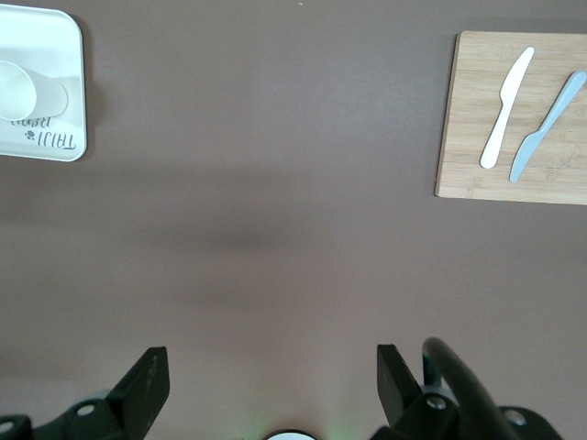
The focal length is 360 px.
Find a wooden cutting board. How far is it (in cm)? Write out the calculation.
Position in the image: (553, 178)
Edge pixels: (511, 200), (516, 33)
Size in the image = √((516 - 511)² + (200 - 33)²) = 167 px
True size ≈ 24.0 cm
Distance = focal length × true size / size in the image = 360 × 24.0 / 167 = 51.7 cm
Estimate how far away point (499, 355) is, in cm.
62.9
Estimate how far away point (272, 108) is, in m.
0.545
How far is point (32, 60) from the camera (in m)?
0.539
